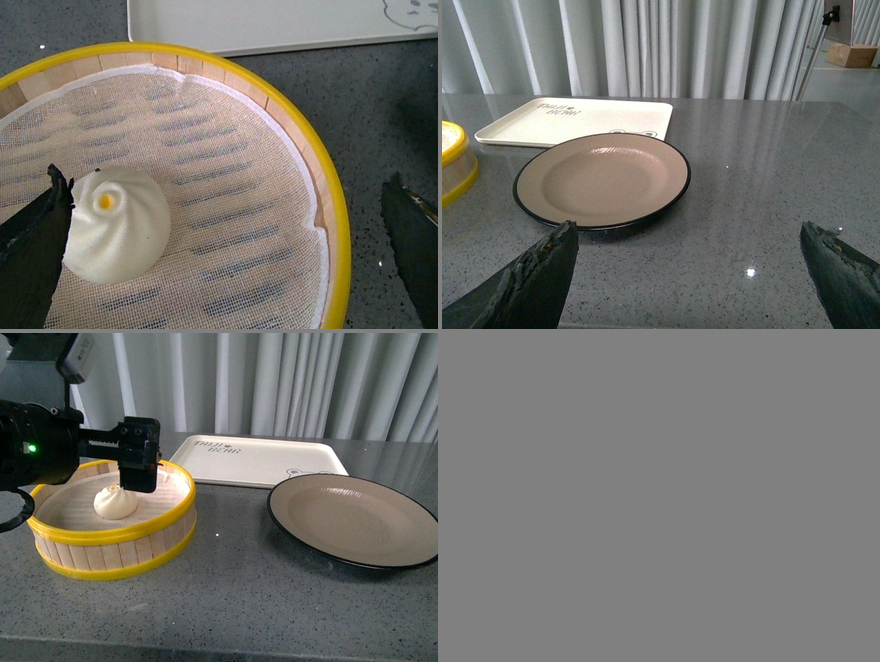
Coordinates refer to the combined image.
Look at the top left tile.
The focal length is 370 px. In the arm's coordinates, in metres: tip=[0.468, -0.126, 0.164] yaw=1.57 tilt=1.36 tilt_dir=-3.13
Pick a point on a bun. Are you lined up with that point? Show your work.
Bun: at (118, 225)
Where the gripper would land if lowered vertically: (214, 324)
Gap right in the image ≈ -0.042 m
Gap up in the image ≈ 0.028 m
Image right, in the arm's axes = (cos(yaw), sin(yaw)) = (cos(1.57), sin(1.57)) = (0.001, 1.000)
Image up, in the arm's axes = (-sin(yaw), cos(yaw)) = (-1.000, 0.001)
Move = gap right * image right + gap up * image up = -0.042 * (0.001, 1.000) + 0.028 * (-1.000, 0.001) = (-0.028, -0.042) m
Goal = tip + move = (0.468, -0.126) + (-0.028, -0.042) = (0.440, -0.168) m
Length of the move = sqrt((-0.028)^2 + (-0.042)^2) = 0.050 m
Lined up (within 0.02 m)? 0.050 >= 0.02, so no
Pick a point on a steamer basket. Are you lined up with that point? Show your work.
Steamer basket: at (337, 208)
Where the gripper would land if lowered vertically: (214, 324)
Gap right in the image ≈ 0.055 m
Gap up in the image ≈ 0.035 m
Image right, in the arm's axes = (cos(yaw), sin(yaw)) = (cos(1.57), sin(1.57)) = (0.001, 1.000)
Image up, in the arm's axes = (-sin(yaw), cos(yaw)) = (-1.000, 0.001)
Move = gap right * image right + gap up * image up = 0.055 * (0.001, 1.000) + 0.035 * (-1.000, 0.001) = (-0.035, 0.055) m
Goal = tip + move = (0.468, -0.126) + (-0.035, 0.055) = (0.433, -0.071) m
Length of the move = sqrt((-0.035)^2 + 0.055^2) = 0.065 m
Lined up (within 0.02 m)? 0.065 >= 0.02, so no
